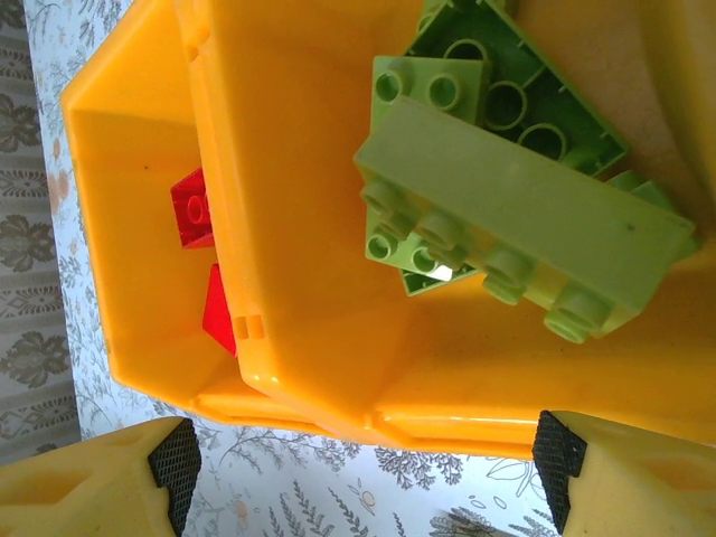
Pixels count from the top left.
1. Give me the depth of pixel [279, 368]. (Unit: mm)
That's 125 mm.
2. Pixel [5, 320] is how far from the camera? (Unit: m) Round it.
Its depth is about 0.50 m.
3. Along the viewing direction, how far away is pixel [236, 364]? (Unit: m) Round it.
About 0.25 m from the camera.
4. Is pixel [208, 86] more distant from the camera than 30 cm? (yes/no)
No
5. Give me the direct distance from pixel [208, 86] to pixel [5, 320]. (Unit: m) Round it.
It comes to 0.54 m.
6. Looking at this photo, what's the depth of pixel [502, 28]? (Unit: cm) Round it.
Around 12 cm.
